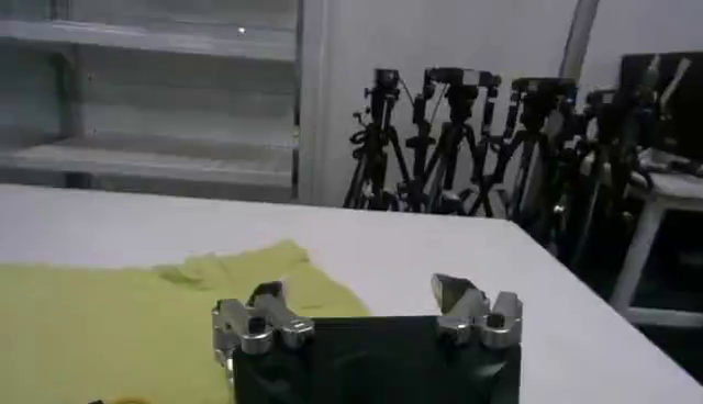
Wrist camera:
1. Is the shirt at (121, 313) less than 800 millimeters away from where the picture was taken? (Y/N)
Y.
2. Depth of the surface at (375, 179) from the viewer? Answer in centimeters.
112.8 centimeters.
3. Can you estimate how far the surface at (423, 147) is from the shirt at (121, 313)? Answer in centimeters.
100.1 centimeters
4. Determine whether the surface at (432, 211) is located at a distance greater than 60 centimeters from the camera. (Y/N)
Y.
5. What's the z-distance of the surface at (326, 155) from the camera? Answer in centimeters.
It's about 161.6 centimeters away.
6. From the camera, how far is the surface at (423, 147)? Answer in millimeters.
The surface at (423, 147) sits about 1197 millimeters away.
